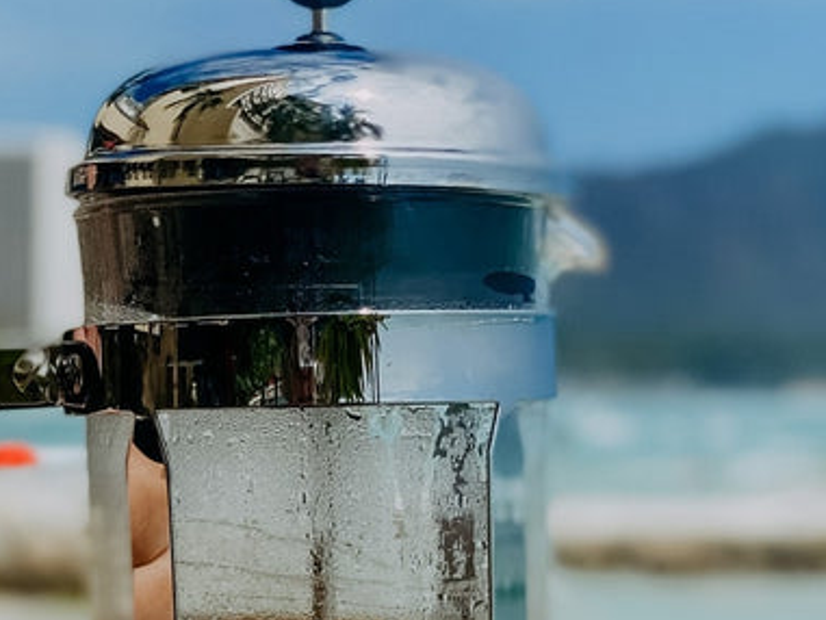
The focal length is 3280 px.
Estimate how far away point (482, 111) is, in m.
0.635
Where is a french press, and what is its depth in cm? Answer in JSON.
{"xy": [300, 588], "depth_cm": 63.1}
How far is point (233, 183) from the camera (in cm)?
62.2
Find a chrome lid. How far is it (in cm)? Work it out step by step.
Position in the image: (317, 105)
Opposite edges: (100, 109), (525, 100)
Size in the image = sqrt((525 - 100)^2 + (109 - 100)^2) = 425 px
Physical size: about 8.1 cm
Distance from the camera = focal length * physical size / size in the image = 3280 * 8.1 / 425 = 62.5 cm
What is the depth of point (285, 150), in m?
0.619
